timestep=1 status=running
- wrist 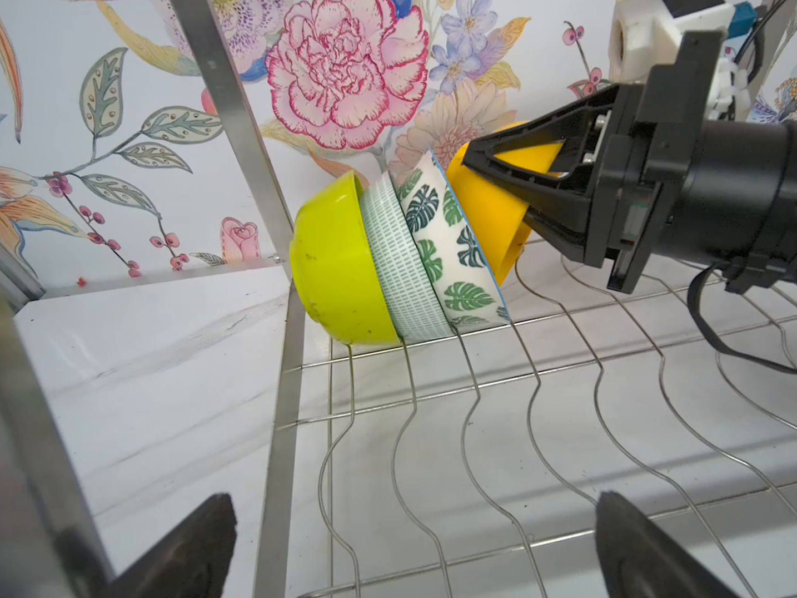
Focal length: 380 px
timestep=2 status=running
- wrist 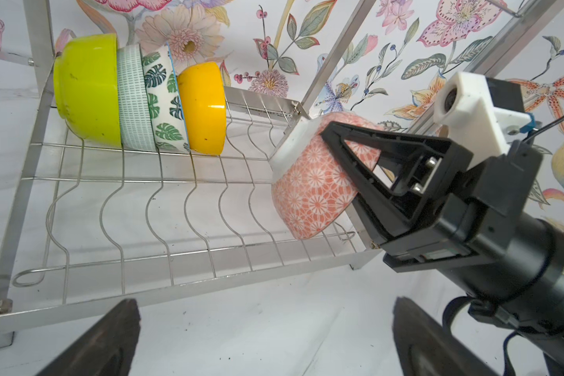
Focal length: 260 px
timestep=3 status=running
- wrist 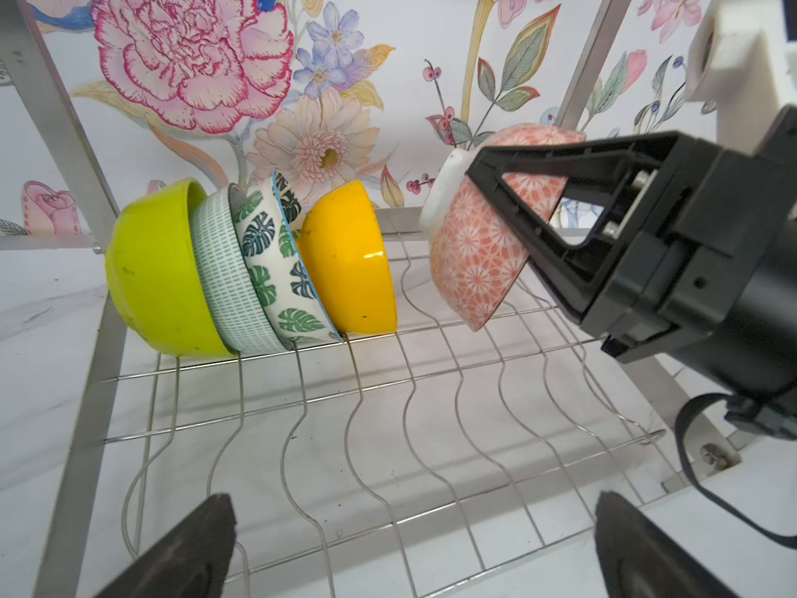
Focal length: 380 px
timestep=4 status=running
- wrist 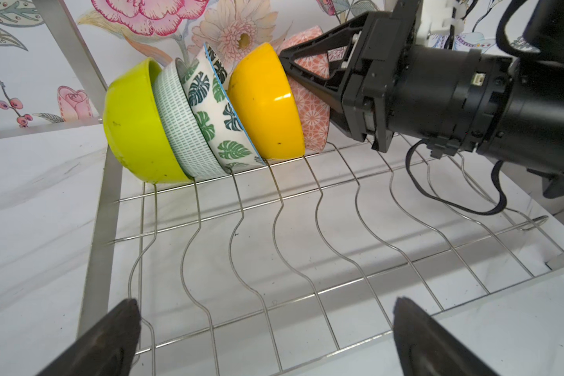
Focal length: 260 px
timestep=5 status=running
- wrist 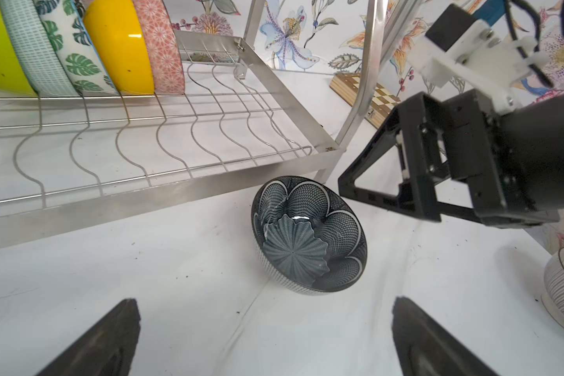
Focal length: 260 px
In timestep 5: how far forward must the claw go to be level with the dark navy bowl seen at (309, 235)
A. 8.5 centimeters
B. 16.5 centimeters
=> B. 16.5 centimeters
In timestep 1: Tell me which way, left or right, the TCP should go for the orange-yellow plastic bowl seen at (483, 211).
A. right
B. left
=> A. right
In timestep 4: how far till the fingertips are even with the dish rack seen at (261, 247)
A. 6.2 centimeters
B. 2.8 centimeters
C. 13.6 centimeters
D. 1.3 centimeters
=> C. 13.6 centimeters
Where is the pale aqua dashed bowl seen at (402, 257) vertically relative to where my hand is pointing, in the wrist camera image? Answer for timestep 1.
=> up: 1.8 centimeters
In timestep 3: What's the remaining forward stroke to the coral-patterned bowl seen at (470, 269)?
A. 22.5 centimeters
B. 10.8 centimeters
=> B. 10.8 centimeters
